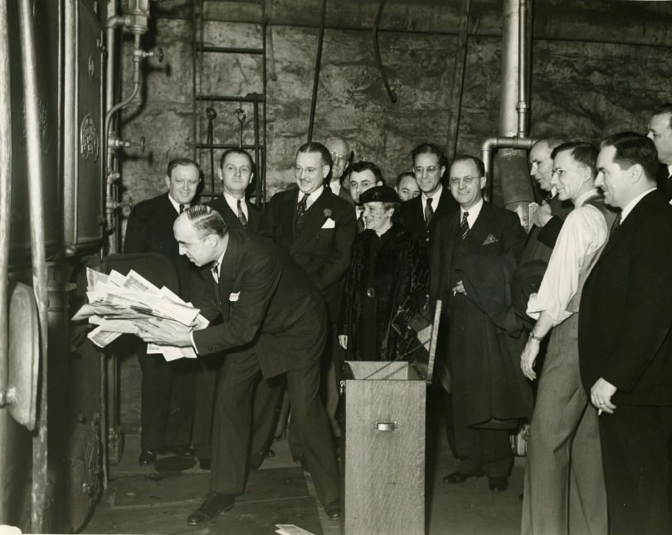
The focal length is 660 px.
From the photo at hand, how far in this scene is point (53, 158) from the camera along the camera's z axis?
3098 millimetres

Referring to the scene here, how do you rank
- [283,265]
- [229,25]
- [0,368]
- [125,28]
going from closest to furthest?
[0,368], [283,265], [125,28], [229,25]

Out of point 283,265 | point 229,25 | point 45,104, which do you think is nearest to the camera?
point 45,104

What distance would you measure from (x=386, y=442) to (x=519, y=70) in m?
3.89

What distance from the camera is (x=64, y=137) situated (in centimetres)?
327

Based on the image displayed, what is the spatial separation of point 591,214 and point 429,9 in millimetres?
3490

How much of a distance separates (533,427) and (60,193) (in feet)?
8.25

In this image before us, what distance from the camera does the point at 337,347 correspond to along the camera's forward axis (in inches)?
176

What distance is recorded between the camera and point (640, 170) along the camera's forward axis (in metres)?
2.62

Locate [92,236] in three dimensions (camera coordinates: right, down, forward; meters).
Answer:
(-1.43, -0.18, 3.88)

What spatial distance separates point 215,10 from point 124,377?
312 cm

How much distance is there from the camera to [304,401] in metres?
3.49

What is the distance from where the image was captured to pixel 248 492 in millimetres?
4004

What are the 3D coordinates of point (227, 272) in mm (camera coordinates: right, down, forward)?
(-549, 25, 3346)

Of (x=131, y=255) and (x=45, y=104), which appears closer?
(x=45, y=104)

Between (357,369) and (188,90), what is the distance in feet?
10.9

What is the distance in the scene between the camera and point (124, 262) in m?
4.08

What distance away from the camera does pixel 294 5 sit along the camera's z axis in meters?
5.54

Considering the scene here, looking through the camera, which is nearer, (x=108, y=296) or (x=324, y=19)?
(x=108, y=296)

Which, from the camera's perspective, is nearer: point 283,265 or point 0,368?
point 0,368

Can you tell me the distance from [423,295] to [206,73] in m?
2.82

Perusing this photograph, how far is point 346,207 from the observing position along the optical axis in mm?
4387

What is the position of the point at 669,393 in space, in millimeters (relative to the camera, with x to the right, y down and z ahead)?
(1301, 492, 2578)
